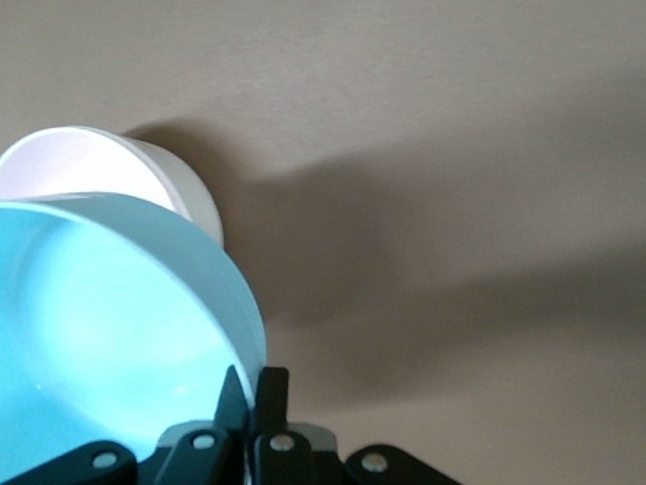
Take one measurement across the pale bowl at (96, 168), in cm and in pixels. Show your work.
Physical size ≈ 9.9 cm
Opposite edges: (0, 157), (212, 198)
Size in pixels = √((212 − 0)² + (198 − 157)²) = 216 px
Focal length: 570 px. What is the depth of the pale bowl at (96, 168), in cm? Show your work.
Distance = focal length × physical size / size in pixels = 570 × 9.9 / 216 = 26.1 cm
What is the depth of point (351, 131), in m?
0.26
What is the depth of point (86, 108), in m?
0.30
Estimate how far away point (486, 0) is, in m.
0.23
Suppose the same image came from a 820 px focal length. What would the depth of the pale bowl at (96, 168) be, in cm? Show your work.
Distance = focal length × physical size / size in pixels = 820 × 9.9 / 216 = 37.6 cm
